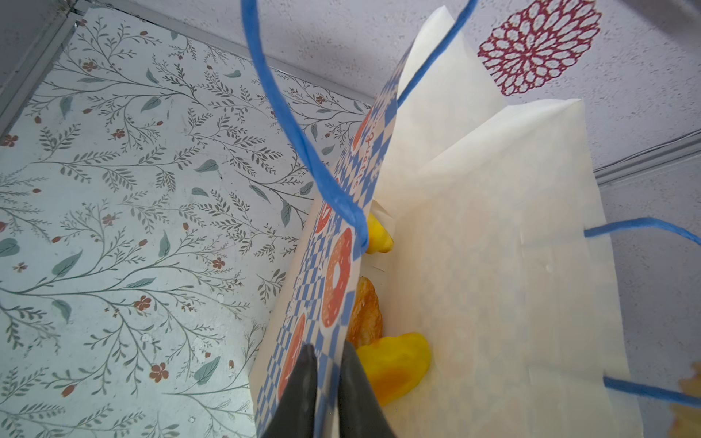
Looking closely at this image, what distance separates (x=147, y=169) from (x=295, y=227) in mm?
211

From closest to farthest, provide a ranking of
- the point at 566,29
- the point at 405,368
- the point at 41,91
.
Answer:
the point at 405,368
the point at 41,91
the point at 566,29

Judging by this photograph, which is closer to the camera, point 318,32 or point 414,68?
point 414,68

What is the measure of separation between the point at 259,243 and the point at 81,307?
0.660 ft

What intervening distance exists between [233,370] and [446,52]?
365 millimetres

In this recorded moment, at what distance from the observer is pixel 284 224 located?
1.216ft

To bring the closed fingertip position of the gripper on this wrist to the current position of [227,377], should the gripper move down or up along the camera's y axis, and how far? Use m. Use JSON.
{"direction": "down", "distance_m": 0.131}

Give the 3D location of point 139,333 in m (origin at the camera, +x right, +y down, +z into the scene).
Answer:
(-0.219, 0.126, 0.283)

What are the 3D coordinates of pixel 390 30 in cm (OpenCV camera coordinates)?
(10.0, -29.0, 40.7)

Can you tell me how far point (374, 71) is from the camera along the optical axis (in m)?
0.47

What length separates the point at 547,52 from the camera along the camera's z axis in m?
0.41

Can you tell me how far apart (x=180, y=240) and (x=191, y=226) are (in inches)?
0.81

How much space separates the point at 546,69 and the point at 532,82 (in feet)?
0.08

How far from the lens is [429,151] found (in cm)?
25.0

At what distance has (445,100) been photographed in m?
0.19

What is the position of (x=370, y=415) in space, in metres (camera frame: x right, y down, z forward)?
(0.010, 0.047, 0.062)

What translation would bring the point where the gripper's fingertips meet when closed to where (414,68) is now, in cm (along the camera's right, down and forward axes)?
(5.4, -13.8, 6.0)

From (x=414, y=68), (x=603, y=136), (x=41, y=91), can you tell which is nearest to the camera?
(x=414, y=68)

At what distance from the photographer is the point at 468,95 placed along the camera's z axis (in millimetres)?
186

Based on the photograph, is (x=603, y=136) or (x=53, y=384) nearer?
(x=53, y=384)

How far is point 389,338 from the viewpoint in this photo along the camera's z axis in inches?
9.79

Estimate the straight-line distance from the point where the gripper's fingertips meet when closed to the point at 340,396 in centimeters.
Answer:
2.3

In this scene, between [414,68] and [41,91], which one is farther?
[41,91]

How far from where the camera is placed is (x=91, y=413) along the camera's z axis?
253mm

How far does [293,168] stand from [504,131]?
0.934ft

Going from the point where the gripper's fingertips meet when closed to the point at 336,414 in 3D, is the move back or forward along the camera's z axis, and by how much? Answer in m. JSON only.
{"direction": "back", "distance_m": 0.031}

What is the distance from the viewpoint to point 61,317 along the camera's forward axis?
10.45 inches
